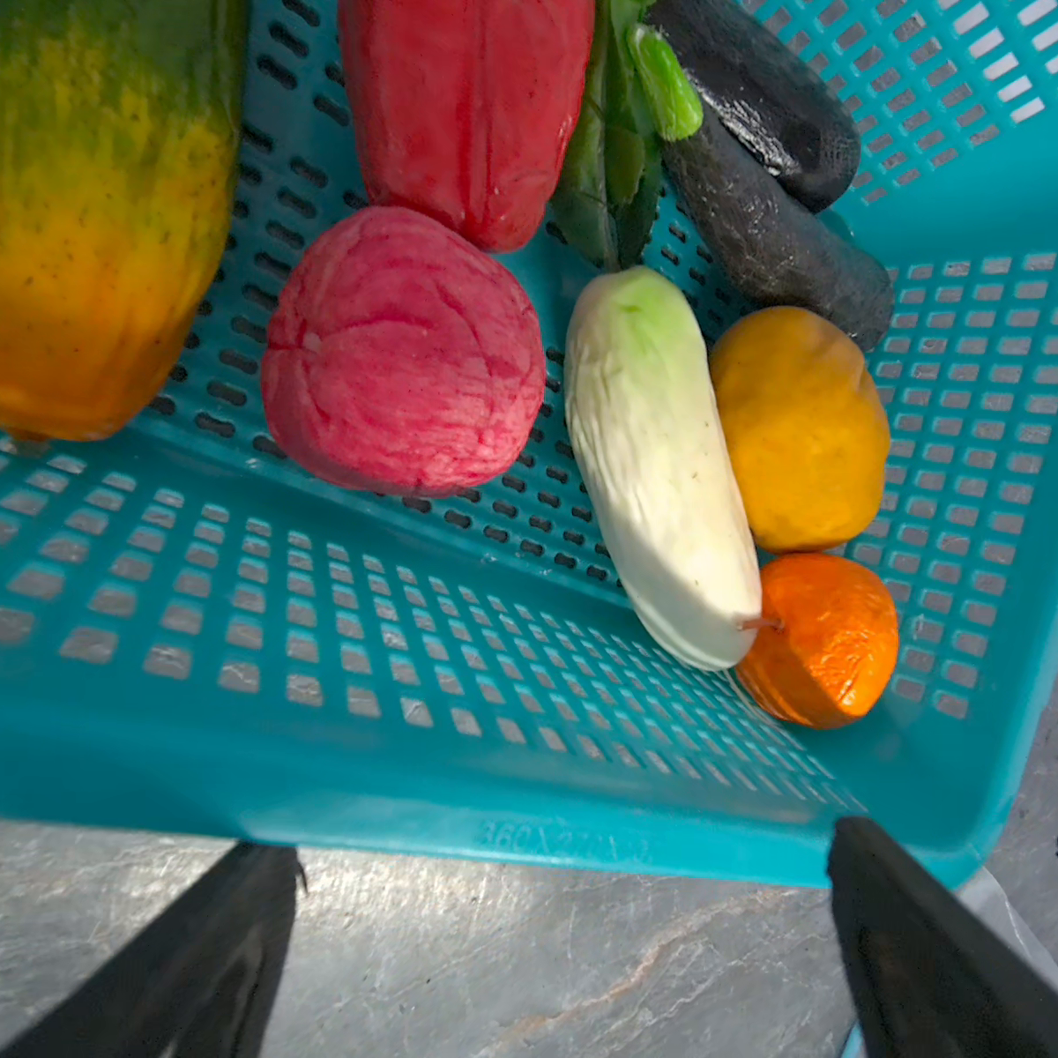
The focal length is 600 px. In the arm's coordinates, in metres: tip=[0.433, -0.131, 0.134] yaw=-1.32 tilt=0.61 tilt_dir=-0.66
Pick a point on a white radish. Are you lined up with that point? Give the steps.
White radish: at (643, 420)
Spot straight below the gripper: (509, 820)
Gap right in the image ≈ 0.070 m
Gap up in the image ≈ 0.069 m
Image right, in the arm's axes = (cos(yaw), sin(yaw)) = (cos(-1.32), sin(-1.32)) = (0.248, -0.969)
Image up, in the arm's axes = (-sin(yaw), cos(yaw)) = (0.969, 0.248)
Move = gap right × image right + gap up × image up = 0.070 × (0.248, -0.969) + 0.069 × (0.969, 0.248) = (0.084, -0.051) m
Goal = tip + move = (0.433, -0.131) + (0.084, -0.051) = (0.517, -0.182) m
Distance to move = √(0.084² + (-0.051)²) = 0.098 m
Lined up (within 0.02 m)? 0.098 ≥ 0.02, so no
